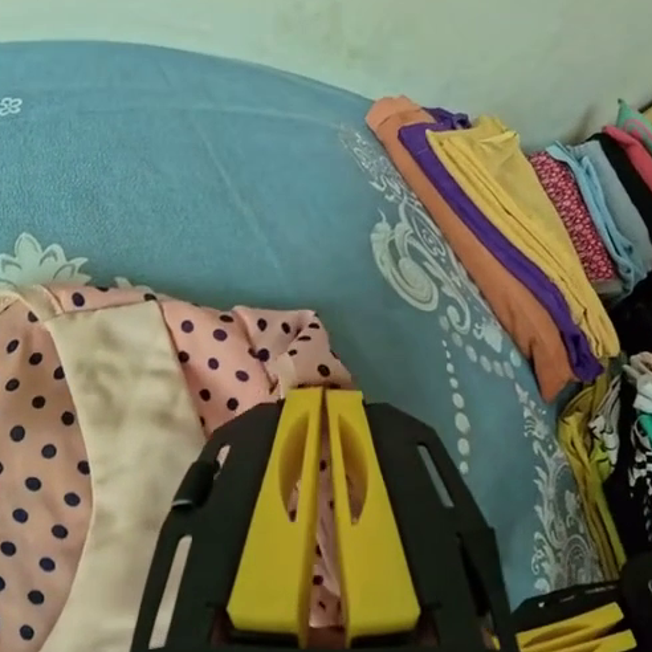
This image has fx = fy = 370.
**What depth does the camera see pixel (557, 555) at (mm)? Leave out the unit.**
304

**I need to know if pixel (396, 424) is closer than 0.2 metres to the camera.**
yes

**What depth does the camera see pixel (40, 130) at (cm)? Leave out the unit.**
20.8

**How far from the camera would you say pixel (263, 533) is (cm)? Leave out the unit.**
6.9

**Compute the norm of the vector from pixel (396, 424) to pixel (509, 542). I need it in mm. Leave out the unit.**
276

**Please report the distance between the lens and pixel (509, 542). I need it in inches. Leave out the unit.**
10.7

